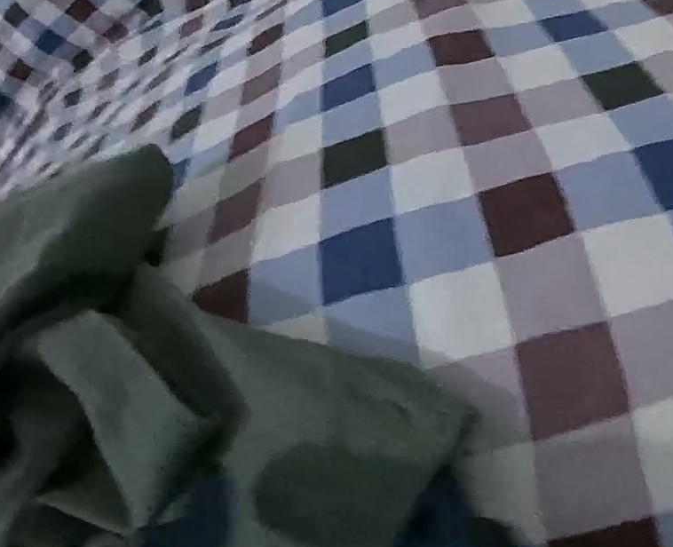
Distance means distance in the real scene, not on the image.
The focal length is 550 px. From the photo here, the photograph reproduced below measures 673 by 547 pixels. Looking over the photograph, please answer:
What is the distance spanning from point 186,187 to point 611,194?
15.2 cm

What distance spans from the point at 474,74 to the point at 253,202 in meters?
0.084

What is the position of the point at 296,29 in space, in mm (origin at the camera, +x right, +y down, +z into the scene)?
(-19, -120, 248)

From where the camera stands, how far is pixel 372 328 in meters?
0.124

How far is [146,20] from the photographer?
45.2 cm

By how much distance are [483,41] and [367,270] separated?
103mm

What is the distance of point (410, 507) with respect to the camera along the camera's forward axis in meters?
0.092

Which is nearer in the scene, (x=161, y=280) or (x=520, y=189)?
(x=520, y=189)

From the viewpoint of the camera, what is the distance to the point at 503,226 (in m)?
0.126

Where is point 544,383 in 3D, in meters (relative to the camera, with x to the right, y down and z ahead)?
(0.041, 0.021, 0.100)

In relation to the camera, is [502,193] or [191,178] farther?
[191,178]

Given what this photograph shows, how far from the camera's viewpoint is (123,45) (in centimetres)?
43.2

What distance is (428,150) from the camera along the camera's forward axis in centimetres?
15.2

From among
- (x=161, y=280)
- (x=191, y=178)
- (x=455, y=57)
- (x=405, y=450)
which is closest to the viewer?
(x=405, y=450)

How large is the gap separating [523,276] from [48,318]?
0.126 metres

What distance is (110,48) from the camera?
0.457 m

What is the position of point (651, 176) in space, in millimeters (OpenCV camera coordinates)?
(77, -26, 117)

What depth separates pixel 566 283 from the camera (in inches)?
4.35

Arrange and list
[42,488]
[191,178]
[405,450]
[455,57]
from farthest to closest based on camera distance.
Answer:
1. [191,178]
2. [455,57]
3. [42,488]
4. [405,450]

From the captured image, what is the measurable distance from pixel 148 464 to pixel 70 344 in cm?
4.1

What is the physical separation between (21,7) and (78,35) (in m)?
0.068

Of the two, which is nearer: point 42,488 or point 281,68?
point 42,488

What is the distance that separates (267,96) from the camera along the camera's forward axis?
8.50 inches
